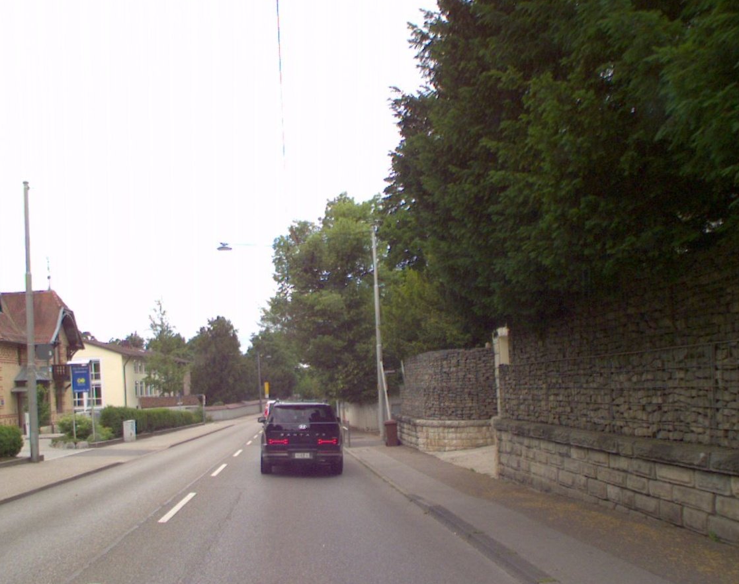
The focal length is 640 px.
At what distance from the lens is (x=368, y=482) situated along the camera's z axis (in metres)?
12.9

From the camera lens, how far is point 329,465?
45.6ft

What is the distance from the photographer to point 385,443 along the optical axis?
76.3 feet

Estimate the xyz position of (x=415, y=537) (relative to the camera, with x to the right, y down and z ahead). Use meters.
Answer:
(0.50, 2.78, 7.19)

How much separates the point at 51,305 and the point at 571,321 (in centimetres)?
4431

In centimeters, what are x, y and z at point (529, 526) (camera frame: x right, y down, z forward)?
(177, 263, 735)

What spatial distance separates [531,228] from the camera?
714 cm

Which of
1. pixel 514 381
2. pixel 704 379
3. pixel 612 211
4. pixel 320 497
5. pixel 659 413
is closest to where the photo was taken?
pixel 612 211

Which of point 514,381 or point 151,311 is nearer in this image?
point 514,381

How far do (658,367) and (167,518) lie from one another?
20.7 feet

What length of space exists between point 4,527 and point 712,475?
8.51 meters

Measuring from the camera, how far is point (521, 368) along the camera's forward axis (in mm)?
11947

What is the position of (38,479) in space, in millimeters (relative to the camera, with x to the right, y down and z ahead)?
(-7961, 4337, 13875)

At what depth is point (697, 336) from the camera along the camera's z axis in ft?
24.5

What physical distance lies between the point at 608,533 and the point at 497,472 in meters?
5.82

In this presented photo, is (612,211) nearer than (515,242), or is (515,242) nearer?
(612,211)

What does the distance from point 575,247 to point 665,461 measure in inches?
99.5

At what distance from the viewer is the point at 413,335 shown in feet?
75.3

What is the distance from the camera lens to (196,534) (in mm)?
7095

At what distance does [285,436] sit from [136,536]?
6540mm

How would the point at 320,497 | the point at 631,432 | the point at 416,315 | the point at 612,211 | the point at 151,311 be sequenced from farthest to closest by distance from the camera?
the point at 151,311, the point at 416,315, the point at 320,497, the point at 631,432, the point at 612,211

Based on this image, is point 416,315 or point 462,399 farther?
point 416,315

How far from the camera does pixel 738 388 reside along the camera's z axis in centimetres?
649
